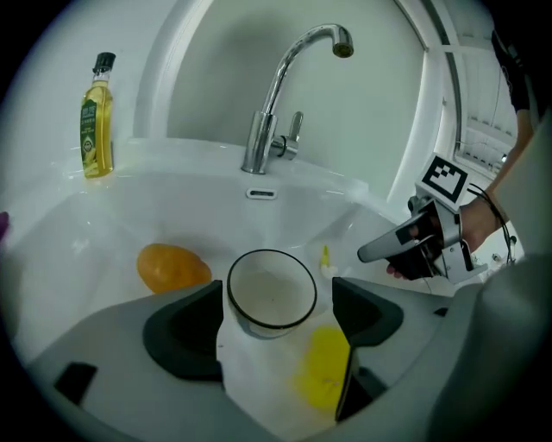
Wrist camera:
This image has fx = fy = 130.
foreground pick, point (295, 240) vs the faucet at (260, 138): The faucet at (260, 138)
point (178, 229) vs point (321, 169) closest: Point (178, 229)
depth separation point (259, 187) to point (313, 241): 3.8 inches
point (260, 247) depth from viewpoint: 9.1 inches
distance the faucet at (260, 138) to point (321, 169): 9.1 inches
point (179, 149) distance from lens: 7.5 inches
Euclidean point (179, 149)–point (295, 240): 11.4 inches
